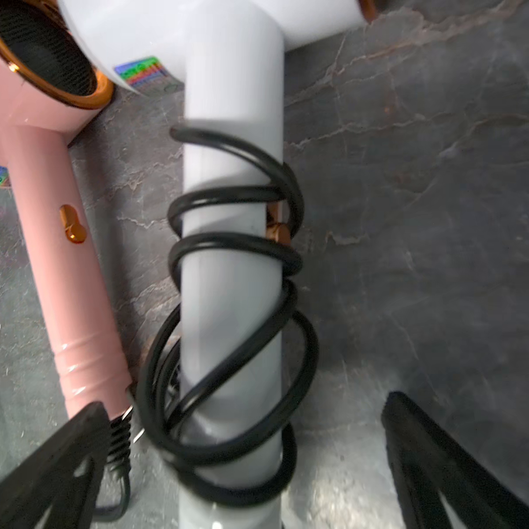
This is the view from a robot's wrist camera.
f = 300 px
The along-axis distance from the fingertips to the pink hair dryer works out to 4.2 in.
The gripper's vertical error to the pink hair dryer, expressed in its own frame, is 3.6 in up.
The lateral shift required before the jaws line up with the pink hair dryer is 4.6 in to the left.
